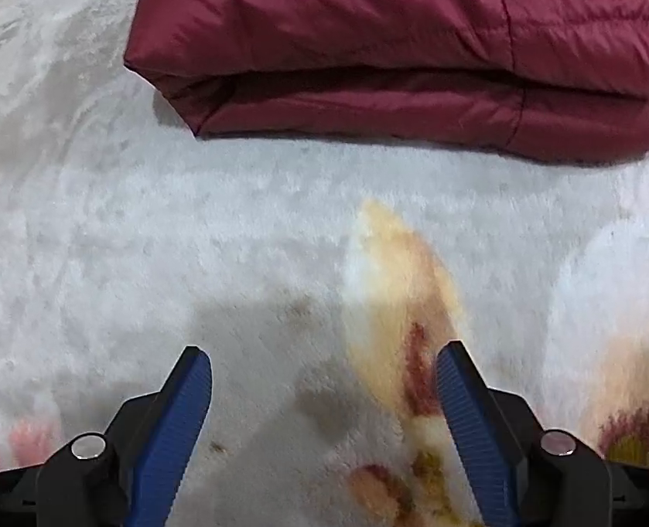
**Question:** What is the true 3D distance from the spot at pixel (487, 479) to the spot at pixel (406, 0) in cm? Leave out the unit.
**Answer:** 13

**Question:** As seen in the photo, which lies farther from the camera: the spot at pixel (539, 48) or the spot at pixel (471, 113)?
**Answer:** spot at pixel (471, 113)

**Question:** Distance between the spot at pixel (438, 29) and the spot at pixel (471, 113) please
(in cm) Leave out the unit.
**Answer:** 4

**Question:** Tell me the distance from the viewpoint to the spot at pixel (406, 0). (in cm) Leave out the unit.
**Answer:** 13

